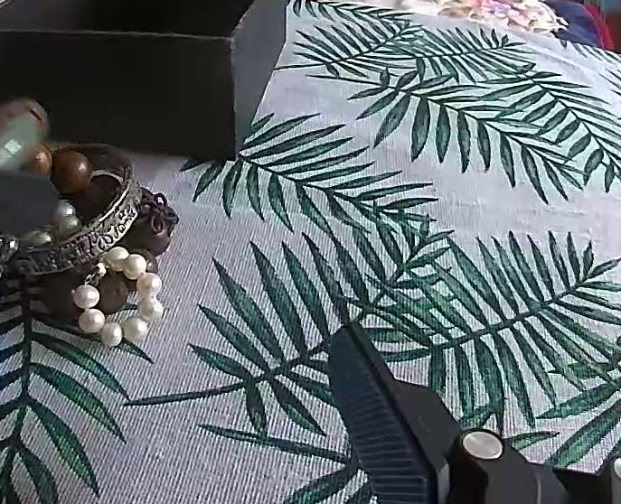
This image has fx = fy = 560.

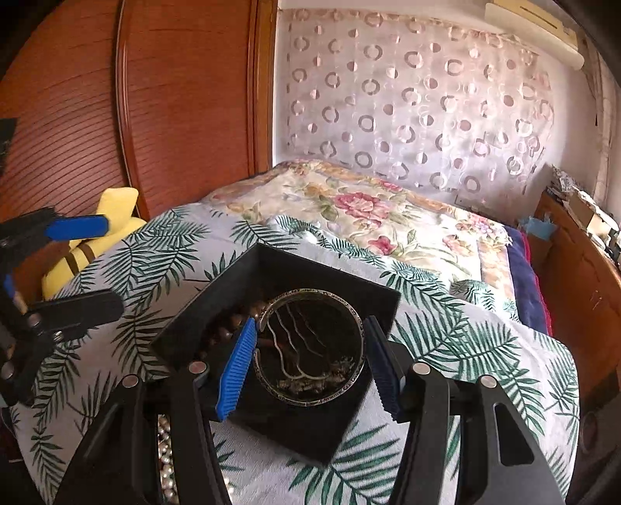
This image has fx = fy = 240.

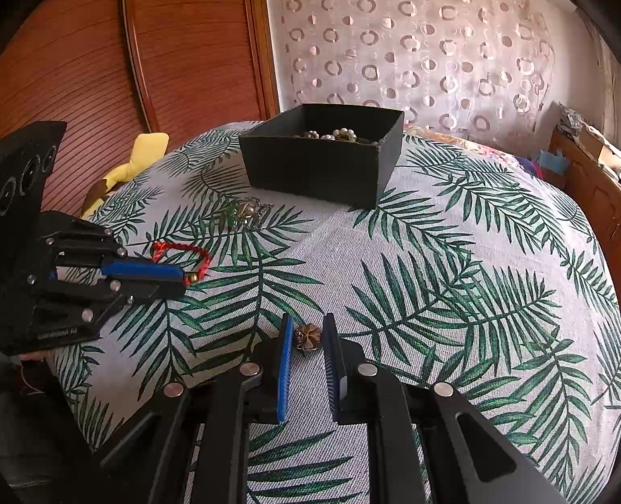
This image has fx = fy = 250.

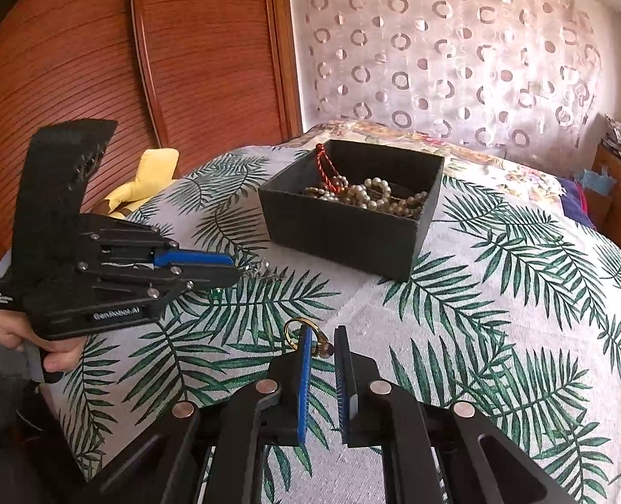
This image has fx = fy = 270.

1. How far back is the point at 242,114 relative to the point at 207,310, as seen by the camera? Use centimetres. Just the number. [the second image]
86.1
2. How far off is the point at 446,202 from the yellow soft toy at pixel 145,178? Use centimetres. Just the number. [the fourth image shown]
65.3
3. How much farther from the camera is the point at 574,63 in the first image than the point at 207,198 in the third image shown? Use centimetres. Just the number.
9.6
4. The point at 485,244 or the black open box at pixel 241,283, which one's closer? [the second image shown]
black open box at pixel 241,283
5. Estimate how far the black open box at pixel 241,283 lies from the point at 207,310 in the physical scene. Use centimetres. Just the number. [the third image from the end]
3.9
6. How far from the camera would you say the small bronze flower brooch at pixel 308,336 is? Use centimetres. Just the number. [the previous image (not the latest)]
11.9
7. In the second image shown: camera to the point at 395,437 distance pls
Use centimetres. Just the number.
12.9
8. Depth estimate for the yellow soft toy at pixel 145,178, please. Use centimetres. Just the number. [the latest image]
57.0
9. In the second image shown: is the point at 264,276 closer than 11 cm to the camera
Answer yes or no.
No.
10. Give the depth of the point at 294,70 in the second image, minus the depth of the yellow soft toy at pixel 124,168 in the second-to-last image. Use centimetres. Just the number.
109.2
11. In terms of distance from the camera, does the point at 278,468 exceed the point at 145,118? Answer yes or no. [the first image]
No.
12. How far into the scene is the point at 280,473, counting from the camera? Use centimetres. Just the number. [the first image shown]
13.8
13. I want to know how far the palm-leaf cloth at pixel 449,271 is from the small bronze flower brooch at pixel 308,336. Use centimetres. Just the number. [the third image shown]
10.1
